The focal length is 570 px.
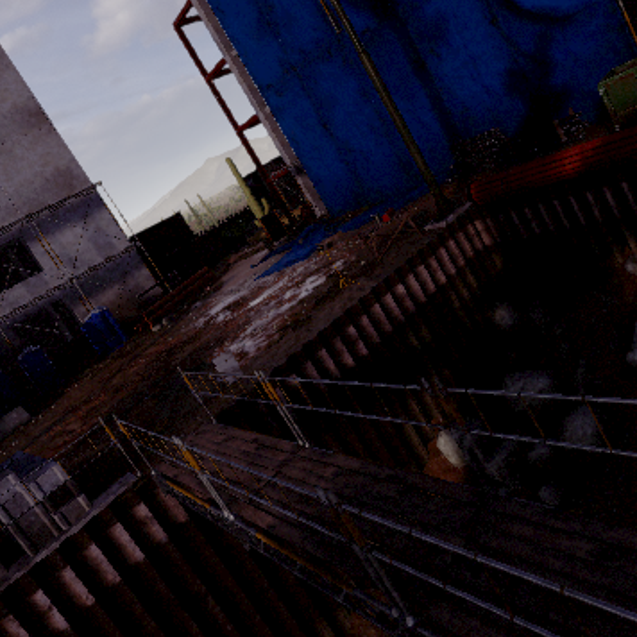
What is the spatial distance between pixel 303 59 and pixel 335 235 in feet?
29.6

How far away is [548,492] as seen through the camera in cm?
1291

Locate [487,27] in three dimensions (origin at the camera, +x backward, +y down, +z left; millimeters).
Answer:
(-19209, -10645, -6188)

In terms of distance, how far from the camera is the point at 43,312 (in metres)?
44.5

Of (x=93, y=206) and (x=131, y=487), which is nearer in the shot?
(x=131, y=487)

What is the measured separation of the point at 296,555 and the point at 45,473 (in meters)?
6.86

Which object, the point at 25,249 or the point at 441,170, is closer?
the point at 441,170

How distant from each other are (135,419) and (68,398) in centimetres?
1093

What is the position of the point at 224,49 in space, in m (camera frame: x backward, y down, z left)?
(-34.76, -16.89, 5.81)

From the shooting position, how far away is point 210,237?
4529 cm

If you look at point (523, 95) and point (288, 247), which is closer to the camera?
point (523, 95)

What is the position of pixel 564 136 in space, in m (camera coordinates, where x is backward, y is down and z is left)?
(-18.10, -6.19, -8.42)

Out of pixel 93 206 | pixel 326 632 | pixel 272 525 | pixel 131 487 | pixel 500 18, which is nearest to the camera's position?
pixel 272 525

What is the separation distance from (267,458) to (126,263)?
93.5 feet

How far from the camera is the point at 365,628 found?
46.3ft

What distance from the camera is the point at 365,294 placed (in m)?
15.4

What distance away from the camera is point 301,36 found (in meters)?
26.6

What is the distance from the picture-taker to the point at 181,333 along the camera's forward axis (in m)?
26.0

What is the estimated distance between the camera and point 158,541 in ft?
40.7

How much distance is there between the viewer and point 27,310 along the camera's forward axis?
33.0m

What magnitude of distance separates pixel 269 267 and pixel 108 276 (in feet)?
36.4

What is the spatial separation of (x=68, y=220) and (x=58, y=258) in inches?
121

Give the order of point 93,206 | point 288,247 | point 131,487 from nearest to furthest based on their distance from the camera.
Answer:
point 131,487, point 288,247, point 93,206
